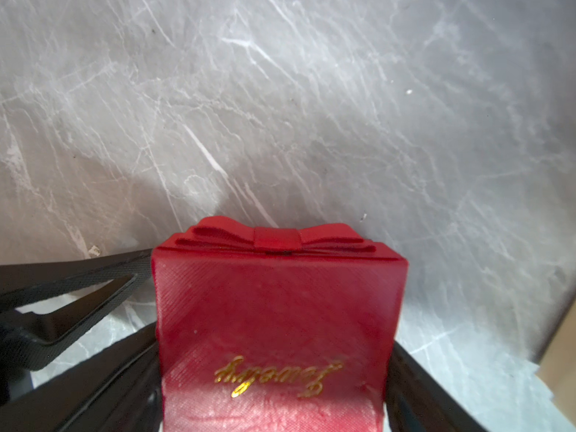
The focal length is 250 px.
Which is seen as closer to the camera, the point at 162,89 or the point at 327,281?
the point at 327,281

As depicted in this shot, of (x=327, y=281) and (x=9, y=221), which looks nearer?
(x=327, y=281)

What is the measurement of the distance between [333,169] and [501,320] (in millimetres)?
100

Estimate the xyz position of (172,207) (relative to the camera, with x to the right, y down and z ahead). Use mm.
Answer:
(-63, -5, 130)

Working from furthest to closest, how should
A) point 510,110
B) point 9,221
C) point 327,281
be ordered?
point 9,221, point 510,110, point 327,281

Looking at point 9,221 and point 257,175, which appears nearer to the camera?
point 257,175

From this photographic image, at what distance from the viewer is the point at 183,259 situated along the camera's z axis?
0.257 ft

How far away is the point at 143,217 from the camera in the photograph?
0.439 feet

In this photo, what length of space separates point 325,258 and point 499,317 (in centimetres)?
9.7

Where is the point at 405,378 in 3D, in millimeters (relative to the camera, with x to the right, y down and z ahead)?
(37, 47, 80)

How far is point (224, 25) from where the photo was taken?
0.11 metres

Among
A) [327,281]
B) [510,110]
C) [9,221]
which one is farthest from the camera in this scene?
[9,221]

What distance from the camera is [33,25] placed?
0.12 metres

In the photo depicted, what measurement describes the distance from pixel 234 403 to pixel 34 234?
16.0 centimetres

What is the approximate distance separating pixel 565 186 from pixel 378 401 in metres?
0.11

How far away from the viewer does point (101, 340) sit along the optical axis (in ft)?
0.51

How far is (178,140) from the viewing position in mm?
123

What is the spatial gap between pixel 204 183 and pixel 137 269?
54 mm

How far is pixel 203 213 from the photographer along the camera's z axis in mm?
129

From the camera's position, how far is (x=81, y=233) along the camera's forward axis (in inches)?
5.56

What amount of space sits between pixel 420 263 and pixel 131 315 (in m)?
0.16

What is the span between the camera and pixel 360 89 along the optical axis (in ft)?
0.36

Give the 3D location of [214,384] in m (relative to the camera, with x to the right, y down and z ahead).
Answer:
(-0.026, 0.054, 0.085)
